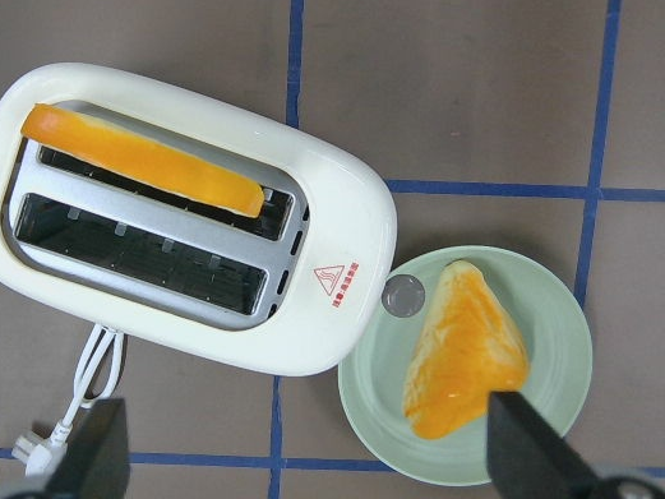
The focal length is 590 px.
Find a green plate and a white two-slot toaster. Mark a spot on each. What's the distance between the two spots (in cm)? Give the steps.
Green plate: at (550, 319), depth ≈ 47.1 cm
White two-slot toaster: at (275, 291), depth ≈ 31.0 cm
Difference across the image ≈ 22.9 cm
Depth difference = 47.1 − 31.0 = 16.1 cm
Distance = √(difference across the image² + depth difference²) = √(22.9² + 16.1²) = 28.0 cm
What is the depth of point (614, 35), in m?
0.45
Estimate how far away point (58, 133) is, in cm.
22.7
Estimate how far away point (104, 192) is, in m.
0.30
